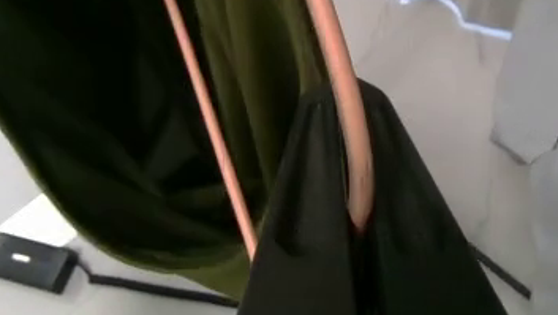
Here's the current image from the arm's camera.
distance from camera to pixel x=456, y=149: 1.27 metres
pixel x=462, y=146 depth from viewpoint: 1.27 metres
z offset pixel x=478, y=11 from pixel x=155, y=307: 0.23 metres
pixel x=430, y=29 depth from viewpoint: 1.48 metres
pixel x=411, y=84 distance from viewpoint: 1.38 metres
